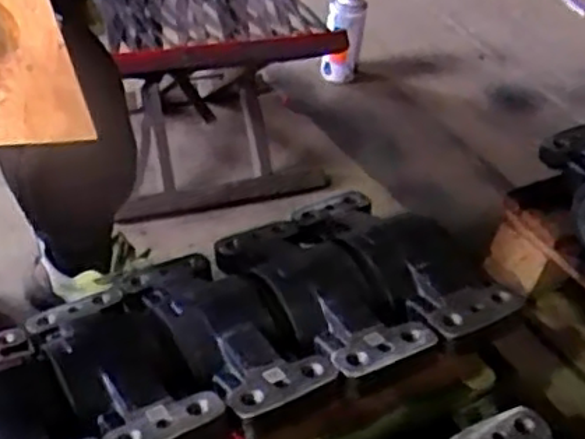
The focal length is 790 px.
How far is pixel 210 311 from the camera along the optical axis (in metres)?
0.60

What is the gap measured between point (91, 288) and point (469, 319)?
0.40 m

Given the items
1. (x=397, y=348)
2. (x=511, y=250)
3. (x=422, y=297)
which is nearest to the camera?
(x=397, y=348)

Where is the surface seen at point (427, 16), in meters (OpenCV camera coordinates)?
(0.272, -0.414, 1.620)

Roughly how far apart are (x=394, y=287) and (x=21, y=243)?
509 mm

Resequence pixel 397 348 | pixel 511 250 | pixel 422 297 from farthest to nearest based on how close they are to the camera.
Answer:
pixel 511 250 > pixel 422 297 > pixel 397 348

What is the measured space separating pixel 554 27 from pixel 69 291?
1.16 m

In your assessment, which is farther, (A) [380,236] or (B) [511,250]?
(B) [511,250]

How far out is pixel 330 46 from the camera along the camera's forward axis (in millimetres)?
947

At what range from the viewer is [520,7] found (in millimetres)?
1627

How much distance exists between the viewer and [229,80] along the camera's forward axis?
1132 mm

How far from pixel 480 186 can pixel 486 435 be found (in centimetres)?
60.7

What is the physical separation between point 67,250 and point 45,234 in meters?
0.03

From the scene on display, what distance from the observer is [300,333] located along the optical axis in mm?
633

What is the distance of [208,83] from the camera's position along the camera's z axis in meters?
1.14

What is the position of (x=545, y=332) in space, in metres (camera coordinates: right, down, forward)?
(0.299, 0.133, 0.971)

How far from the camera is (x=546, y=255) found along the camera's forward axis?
94.1 cm

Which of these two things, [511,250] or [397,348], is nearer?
[397,348]

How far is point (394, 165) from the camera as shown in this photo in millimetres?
1222

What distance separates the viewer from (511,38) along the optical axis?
5.107 feet

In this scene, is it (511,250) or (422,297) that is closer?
(422,297)

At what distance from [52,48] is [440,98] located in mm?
1080

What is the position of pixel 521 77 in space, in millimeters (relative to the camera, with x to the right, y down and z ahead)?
(414, -259, 1465)
